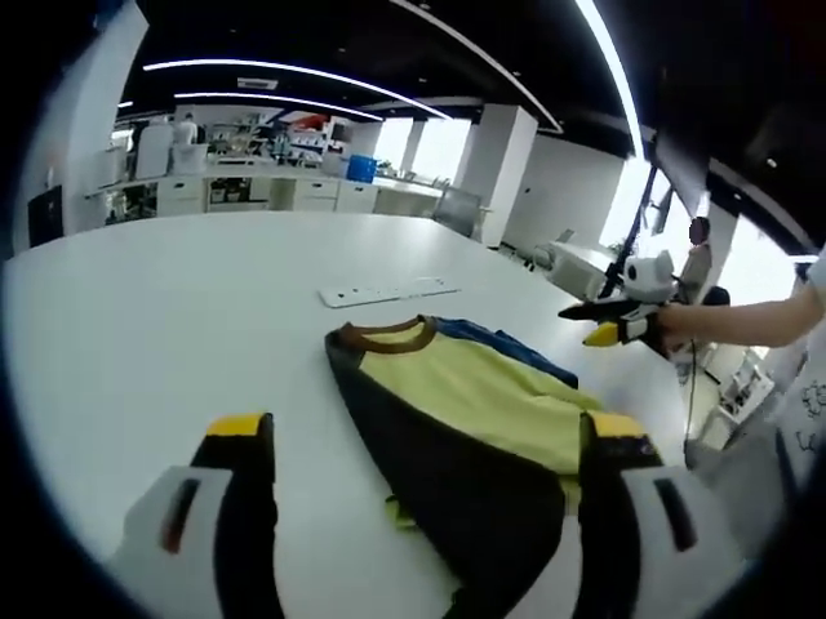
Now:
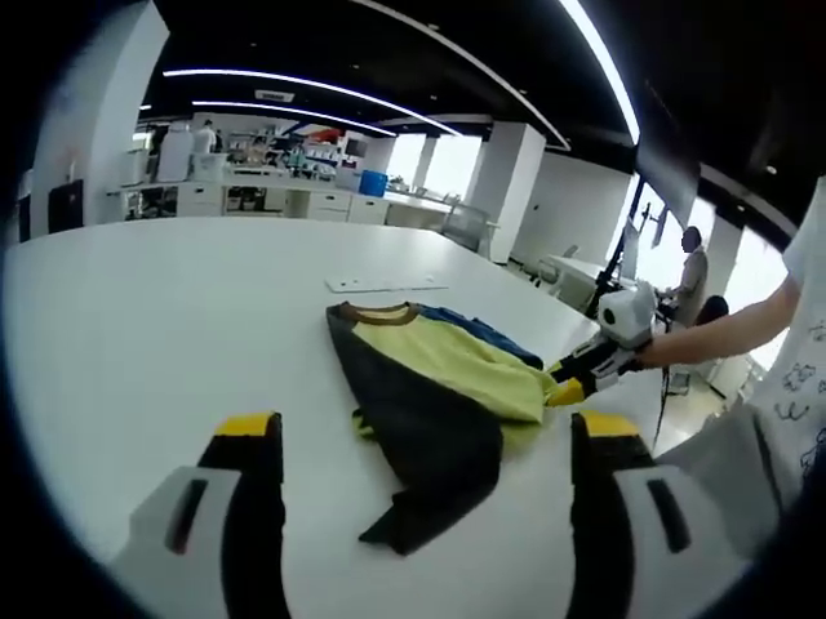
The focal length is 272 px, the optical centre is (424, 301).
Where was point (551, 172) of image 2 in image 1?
[543, 155]
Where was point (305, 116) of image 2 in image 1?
[289, 103]
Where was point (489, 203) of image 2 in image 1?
[480, 186]
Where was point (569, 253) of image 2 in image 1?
[564, 237]
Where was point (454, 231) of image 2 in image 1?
[446, 216]
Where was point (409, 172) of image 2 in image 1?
[397, 156]
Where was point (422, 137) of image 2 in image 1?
[409, 120]
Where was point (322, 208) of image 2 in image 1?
[308, 196]
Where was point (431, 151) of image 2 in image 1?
[419, 135]
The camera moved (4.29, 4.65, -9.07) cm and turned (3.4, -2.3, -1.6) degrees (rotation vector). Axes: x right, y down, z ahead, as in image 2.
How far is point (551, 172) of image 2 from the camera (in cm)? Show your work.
Match in image 1: (543, 155)
Lens distortion: too large to triangulate
Estimated depth ≈ 462.0 cm
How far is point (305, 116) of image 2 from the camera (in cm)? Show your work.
Match in image 1: (289, 103)
Lens distortion: too large to triangulate
Estimated depth ≈ 526.6 cm
